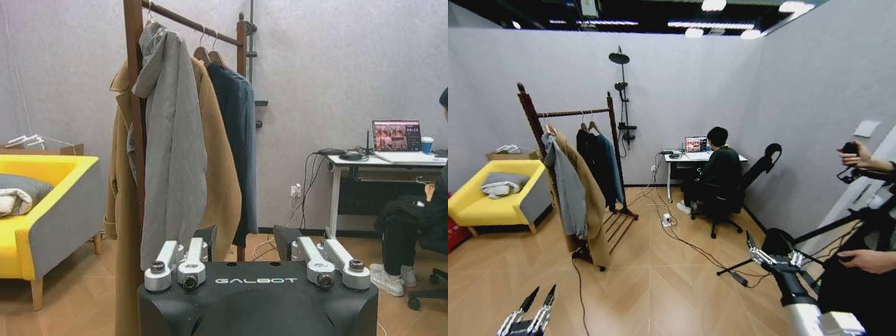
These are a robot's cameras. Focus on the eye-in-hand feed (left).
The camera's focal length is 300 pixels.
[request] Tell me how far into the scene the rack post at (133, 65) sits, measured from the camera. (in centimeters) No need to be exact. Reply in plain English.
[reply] The camera sees the rack post at (133, 65) at a depth of 88 centimeters.
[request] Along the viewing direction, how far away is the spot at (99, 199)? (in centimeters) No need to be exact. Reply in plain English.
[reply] The spot at (99, 199) sits 218 centimeters from the camera.
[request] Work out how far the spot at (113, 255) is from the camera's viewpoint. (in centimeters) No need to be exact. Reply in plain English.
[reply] The distance between the lens and the spot at (113, 255) is 223 centimeters.
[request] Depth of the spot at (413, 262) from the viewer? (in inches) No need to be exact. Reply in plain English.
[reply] The camera is separated from the spot at (413, 262) by 71 inches.
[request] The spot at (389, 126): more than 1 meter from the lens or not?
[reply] yes
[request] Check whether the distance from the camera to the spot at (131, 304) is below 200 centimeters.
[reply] yes
